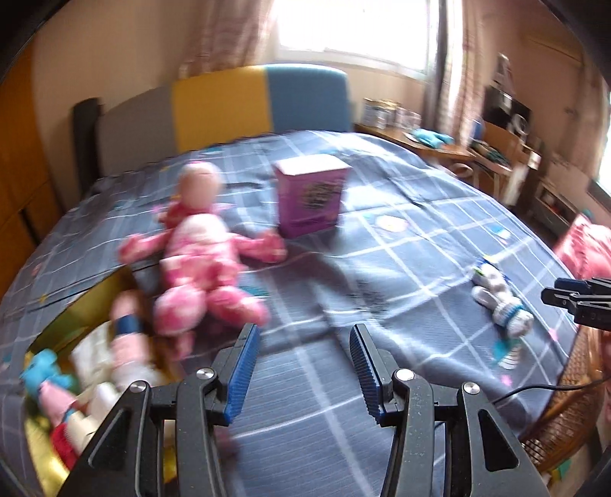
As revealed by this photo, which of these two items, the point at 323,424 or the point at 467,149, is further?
the point at 467,149

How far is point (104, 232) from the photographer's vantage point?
0.404 m

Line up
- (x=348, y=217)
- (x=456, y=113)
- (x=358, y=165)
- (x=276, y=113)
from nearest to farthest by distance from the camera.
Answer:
(x=348, y=217), (x=358, y=165), (x=276, y=113), (x=456, y=113)

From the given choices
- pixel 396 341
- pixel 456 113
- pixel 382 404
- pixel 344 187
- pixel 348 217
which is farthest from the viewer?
pixel 456 113

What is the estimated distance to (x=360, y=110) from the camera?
3.759 feet

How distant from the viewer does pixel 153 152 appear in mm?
706

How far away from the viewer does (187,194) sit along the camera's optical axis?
299 mm

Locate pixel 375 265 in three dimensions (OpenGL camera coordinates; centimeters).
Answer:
(10.9, 0.1, -34.5)

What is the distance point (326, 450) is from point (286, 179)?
32.4cm

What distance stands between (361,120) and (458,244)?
3.705 feet

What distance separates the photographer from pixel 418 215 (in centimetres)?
45.8

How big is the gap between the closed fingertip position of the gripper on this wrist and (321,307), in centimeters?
15.3

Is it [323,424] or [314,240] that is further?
[314,240]

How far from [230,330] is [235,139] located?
801mm

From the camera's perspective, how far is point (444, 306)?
0.929 ft

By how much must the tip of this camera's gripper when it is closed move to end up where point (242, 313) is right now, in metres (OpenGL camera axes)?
(-0.061, -0.012, -0.096)

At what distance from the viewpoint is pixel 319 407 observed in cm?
19.5

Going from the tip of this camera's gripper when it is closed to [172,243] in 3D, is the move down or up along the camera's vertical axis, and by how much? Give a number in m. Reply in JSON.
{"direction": "up", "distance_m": 0.063}

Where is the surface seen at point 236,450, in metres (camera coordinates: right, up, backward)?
(-0.061, -0.167, -0.158)

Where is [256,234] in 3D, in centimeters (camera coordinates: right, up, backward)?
(-7.5, 5.2, -36.9)

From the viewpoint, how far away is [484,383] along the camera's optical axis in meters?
0.181

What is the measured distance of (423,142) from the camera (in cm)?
88.7

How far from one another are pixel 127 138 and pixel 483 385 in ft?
3.949

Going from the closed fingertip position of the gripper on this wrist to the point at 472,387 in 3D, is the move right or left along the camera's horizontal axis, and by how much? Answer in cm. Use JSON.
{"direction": "right", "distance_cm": 6.3}

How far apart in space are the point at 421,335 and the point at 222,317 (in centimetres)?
23.2

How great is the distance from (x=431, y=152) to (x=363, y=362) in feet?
3.599

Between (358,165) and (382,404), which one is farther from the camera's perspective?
(358,165)
